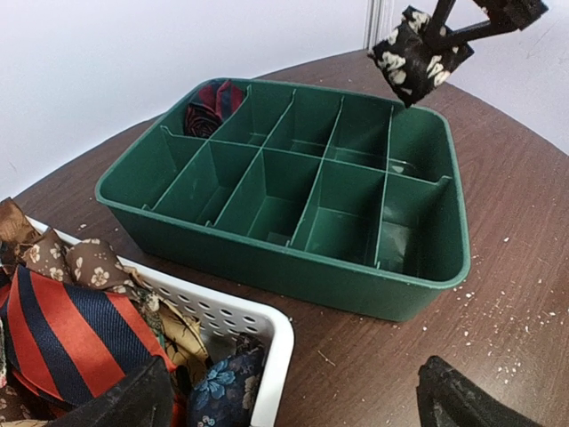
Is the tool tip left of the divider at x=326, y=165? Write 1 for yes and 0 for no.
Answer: 1
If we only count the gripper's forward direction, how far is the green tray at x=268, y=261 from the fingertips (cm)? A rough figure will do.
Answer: 11cm
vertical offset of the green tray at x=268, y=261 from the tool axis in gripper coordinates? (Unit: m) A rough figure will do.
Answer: 0.02m down
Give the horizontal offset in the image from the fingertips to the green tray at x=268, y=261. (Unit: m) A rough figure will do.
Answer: 0.02m to the left
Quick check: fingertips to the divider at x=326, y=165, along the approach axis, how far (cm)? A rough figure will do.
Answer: 21cm
